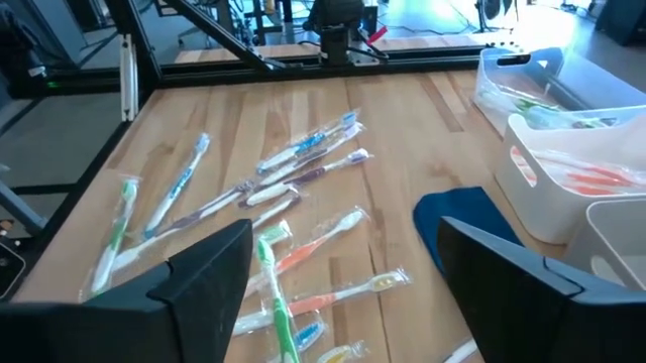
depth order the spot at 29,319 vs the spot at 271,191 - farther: The spot at 271,191.
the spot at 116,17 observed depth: 0.548 m.
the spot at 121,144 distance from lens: 0.510 m.
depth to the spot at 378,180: 0.426 m.
